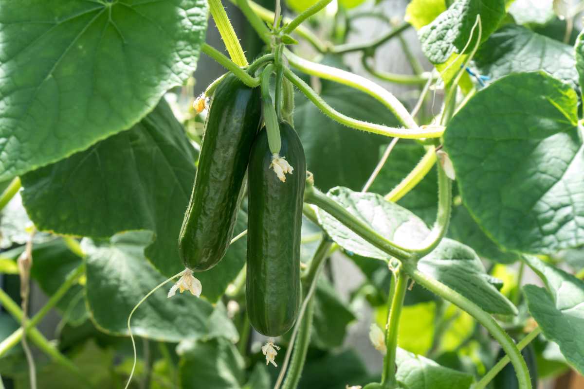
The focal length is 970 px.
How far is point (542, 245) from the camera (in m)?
0.664
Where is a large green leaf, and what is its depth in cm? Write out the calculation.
Location: (412, 234)
Edges: (328, 194), (516, 309)
Span in the image = √((516 − 328)² + (309 − 194)²) = 220 px
Real span ≈ 18.1 cm
Depth = focal length × real span ÷ span in the image = 970 × 18.1 ÷ 220 = 79.8 cm
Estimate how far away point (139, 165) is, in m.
0.832
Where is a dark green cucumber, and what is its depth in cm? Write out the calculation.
Location: (274, 234)
Edges: (270, 336), (282, 122)
Span in the image = √((282 − 270)² + (336 − 122)²) = 214 px
Real span ≈ 13.6 cm
Depth = focal length × real span ÷ span in the image = 970 × 13.6 ÷ 214 = 61.6 cm
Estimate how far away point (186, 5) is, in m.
0.628
